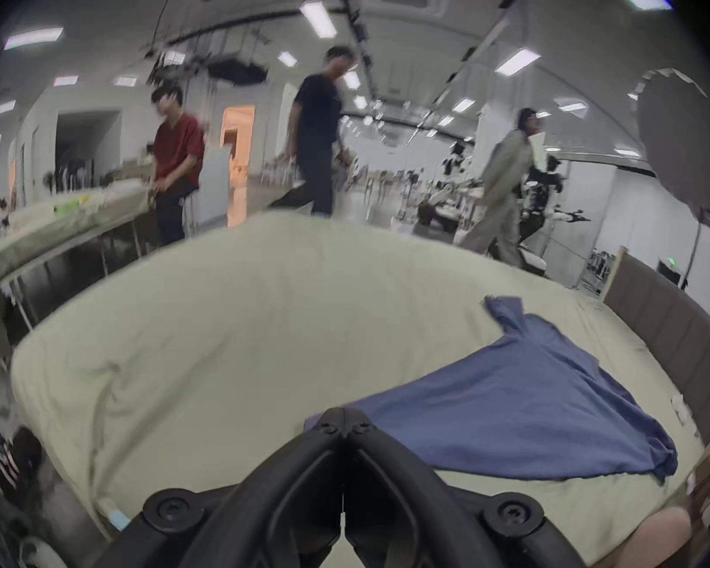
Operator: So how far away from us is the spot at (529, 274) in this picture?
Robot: 103.7 cm
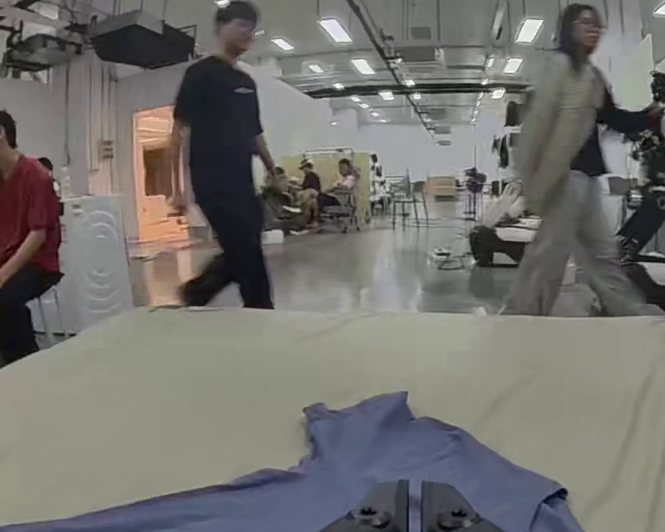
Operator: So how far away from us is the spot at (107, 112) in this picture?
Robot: 753.3 cm
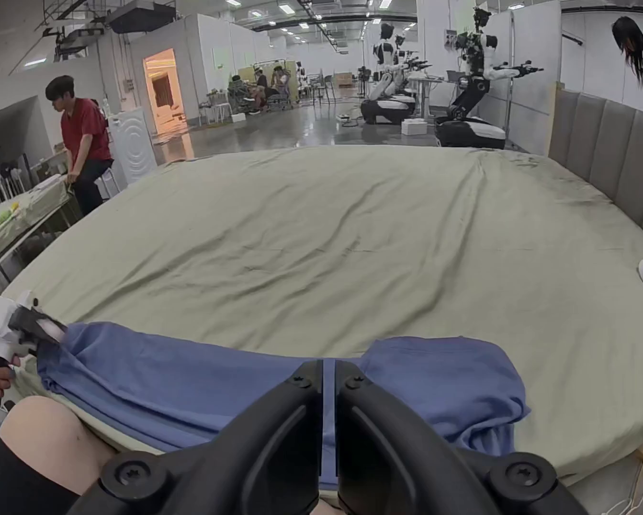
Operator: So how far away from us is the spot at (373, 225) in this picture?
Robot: 53.5 cm
